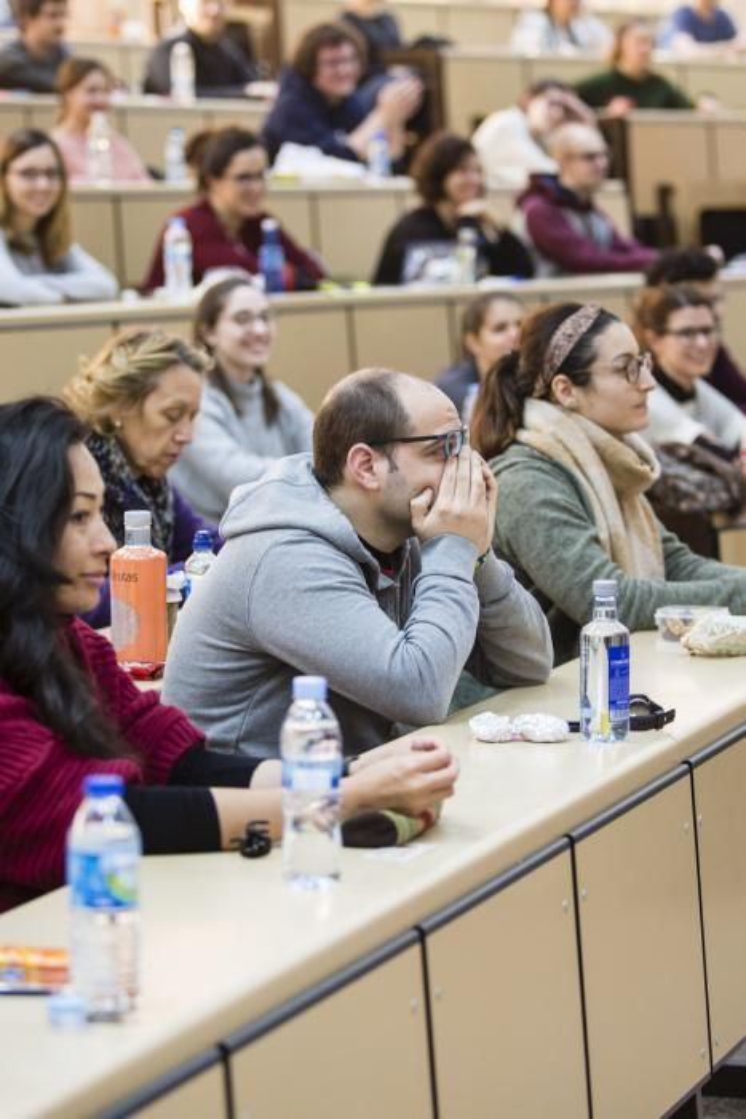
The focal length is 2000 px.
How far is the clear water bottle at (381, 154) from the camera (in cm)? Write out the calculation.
Opposite edges: (380, 129), (380, 178)
Physical size ≈ 21.1 cm
Apparent size = 178 - 129 = 49 px
Depth = focal length · physical size / apparent size = 2000 · 21.1 / 49 = 861.2 cm
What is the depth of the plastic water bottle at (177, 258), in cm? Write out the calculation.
Opposite edges: (176, 216), (178, 299)
Physical size ≈ 27.3 cm
Apparent size = √((178 - 176)² + (299 - 216)²) = 83 px
Depth = focal length · physical size / apparent size = 2000 · 27.3 / 83 = 657.8 cm
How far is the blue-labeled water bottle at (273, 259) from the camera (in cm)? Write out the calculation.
Opposite edges: (271, 217), (271, 293)
Physical size ≈ 25.4 cm
Apparent size = 293 - 217 = 76 px
Depth = focal length · physical size / apparent size = 2000 · 25.4 / 76 = 668.4 cm
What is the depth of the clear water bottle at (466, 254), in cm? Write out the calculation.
Opposite edges: (466, 226), (466, 283)
Physical size ≈ 20.8 cm
Apparent size = 283 - 226 = 57 px
Depth = focal length · physical size / apparent size = 2000 · 20.8 / 57 = 729.8 cm
